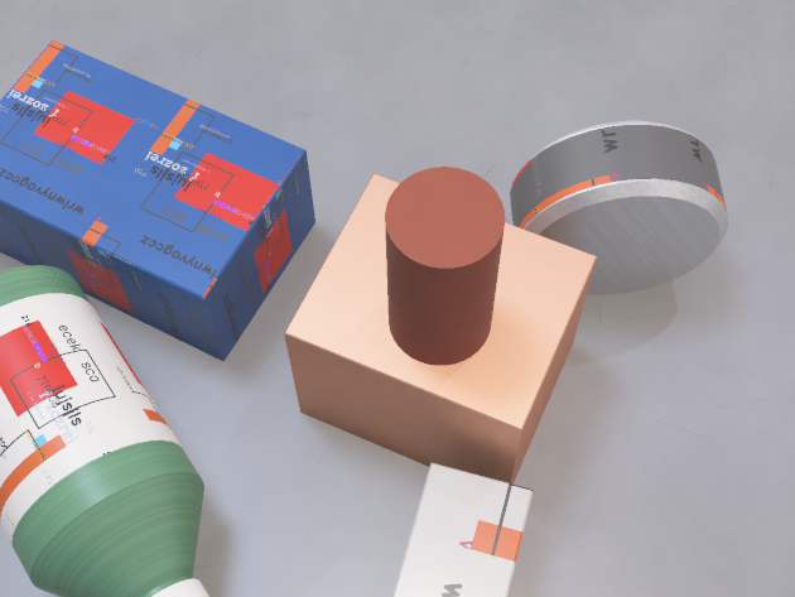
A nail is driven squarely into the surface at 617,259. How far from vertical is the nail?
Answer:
90°
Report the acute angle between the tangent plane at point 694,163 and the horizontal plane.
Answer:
36°
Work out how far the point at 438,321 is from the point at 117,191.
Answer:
16.0 centimetres
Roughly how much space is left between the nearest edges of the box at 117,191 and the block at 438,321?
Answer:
3.6 centimetres
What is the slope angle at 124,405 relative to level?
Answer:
44°
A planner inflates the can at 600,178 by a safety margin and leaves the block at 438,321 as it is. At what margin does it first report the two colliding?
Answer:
0.8 centimetres
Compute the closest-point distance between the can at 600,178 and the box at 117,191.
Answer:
8.5 centimetres
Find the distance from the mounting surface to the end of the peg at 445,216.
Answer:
6.9 centimetres
